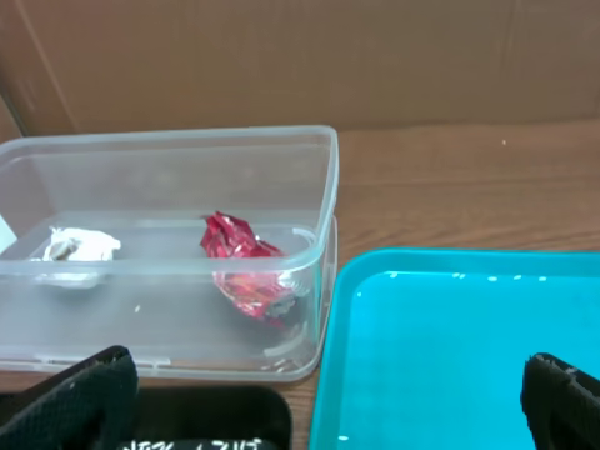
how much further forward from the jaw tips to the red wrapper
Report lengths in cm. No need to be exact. 12
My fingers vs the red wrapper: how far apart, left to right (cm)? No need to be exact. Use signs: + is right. -4
